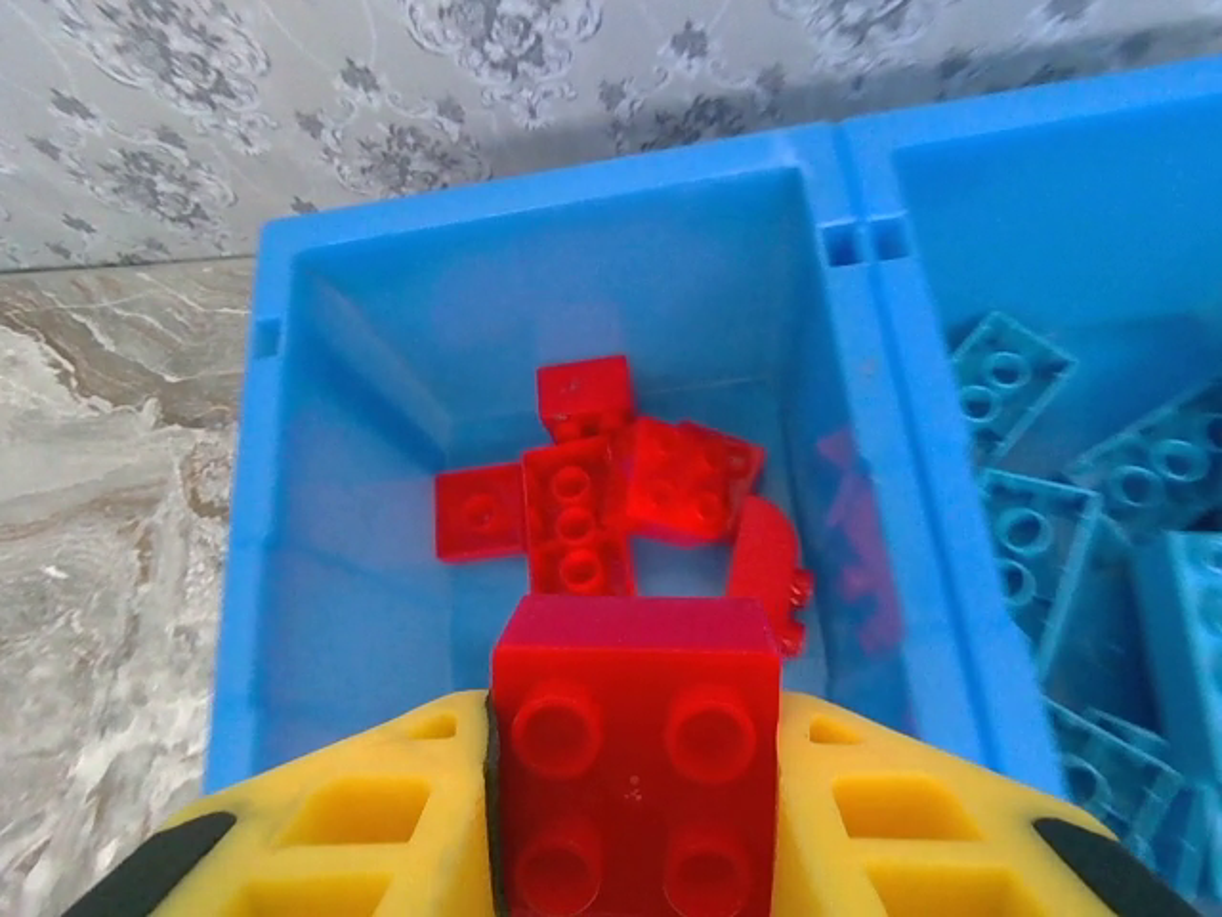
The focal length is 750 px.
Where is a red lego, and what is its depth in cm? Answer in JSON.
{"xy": [766, 572], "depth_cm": 22.7}
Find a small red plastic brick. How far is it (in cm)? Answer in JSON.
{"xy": [482, 516], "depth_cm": 26.8}
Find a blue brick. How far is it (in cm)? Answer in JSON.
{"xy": [1012, 371], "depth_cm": 24.7}
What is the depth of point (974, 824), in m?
0.065
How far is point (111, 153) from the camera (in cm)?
30.0
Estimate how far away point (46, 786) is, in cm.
27.0
